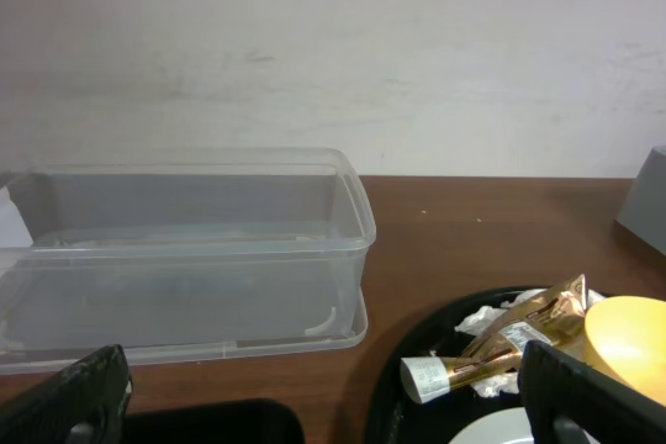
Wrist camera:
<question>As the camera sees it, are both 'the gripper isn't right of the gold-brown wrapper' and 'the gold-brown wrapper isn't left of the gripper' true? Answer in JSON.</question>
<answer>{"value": "yes"}</answer>
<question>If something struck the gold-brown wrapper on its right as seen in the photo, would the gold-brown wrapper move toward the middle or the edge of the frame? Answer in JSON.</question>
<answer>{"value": "the middle"}</answer>
